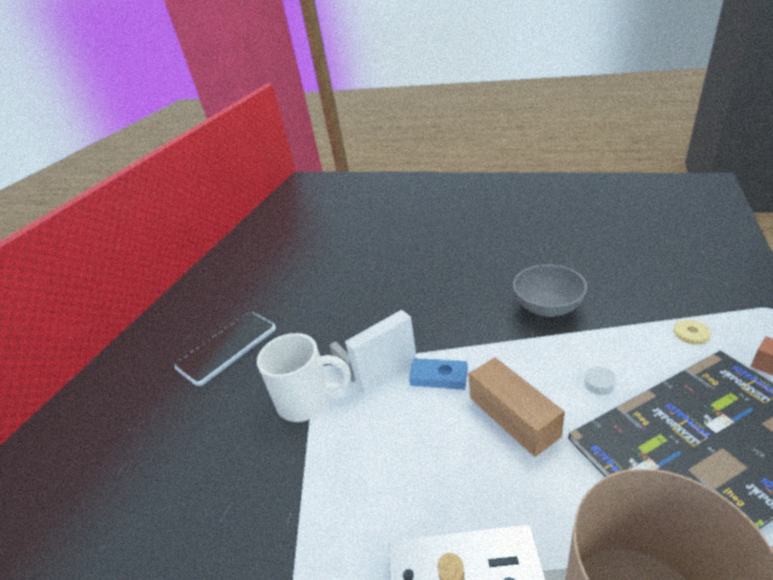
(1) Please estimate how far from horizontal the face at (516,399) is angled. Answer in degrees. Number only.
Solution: 0
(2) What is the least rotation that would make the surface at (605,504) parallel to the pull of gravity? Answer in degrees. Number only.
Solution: 0
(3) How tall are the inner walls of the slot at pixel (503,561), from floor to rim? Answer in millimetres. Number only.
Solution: 17
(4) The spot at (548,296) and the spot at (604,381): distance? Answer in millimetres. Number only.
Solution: 193
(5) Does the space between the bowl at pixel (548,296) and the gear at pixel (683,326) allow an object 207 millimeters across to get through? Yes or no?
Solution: no
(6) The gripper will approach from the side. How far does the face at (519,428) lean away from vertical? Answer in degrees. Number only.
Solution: 0
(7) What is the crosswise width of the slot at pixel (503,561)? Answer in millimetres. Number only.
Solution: 9
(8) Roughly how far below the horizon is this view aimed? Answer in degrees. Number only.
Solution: 36
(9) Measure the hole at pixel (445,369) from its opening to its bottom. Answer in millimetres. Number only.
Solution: 10
